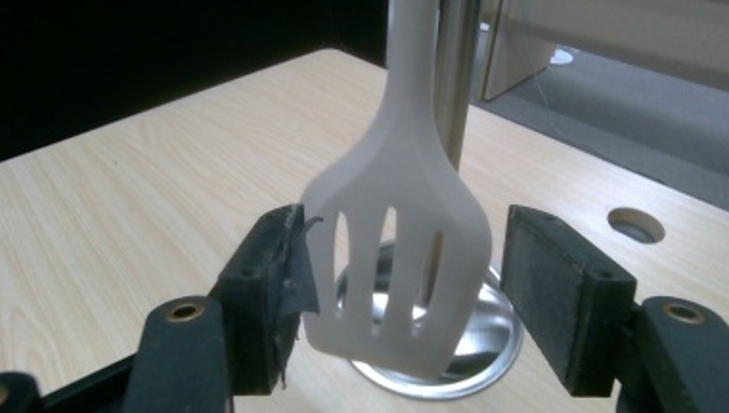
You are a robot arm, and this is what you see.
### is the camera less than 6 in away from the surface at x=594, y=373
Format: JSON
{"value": true}

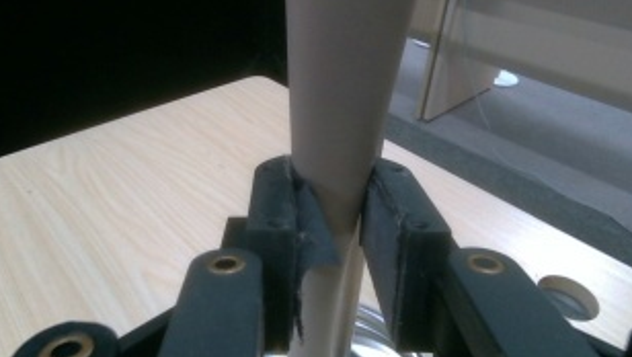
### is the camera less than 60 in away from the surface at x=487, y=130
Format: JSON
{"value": false}

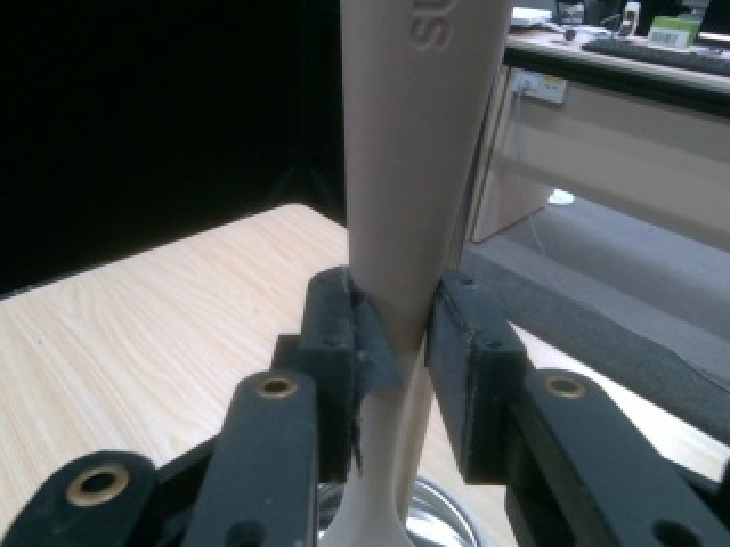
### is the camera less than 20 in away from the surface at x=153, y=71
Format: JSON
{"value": false}

